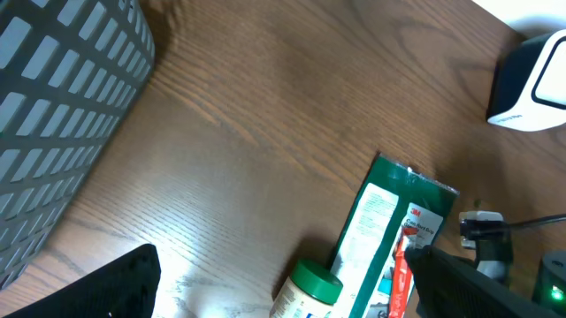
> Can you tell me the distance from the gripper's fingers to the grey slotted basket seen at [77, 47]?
Measured at the fingertips, my distance to the grey slotted basket is 0.195 m.
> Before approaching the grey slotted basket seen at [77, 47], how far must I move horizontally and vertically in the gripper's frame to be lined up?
To center the grey slotted basket seen at [77, 47] on the tool axis, the gripper moves 0.136 m left and 0.056 m up.
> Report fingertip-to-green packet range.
The Euclidean distance from the gripper fingertips to the green packet is 0.358 m.
